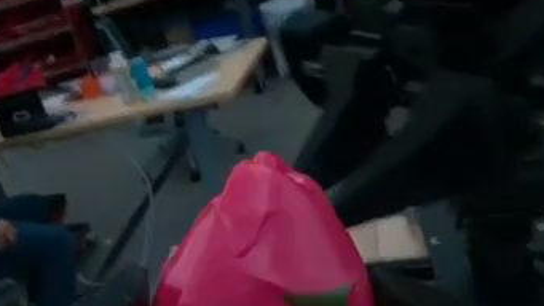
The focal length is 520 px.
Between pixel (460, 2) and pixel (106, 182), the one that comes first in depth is pixel (460, 2).
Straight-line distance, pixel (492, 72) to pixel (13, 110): 214.0 cm.
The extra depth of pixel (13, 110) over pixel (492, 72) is 180.4 cm.
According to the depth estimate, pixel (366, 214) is 21.8 cm from the camera.
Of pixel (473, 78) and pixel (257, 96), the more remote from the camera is pixel (257, 96).
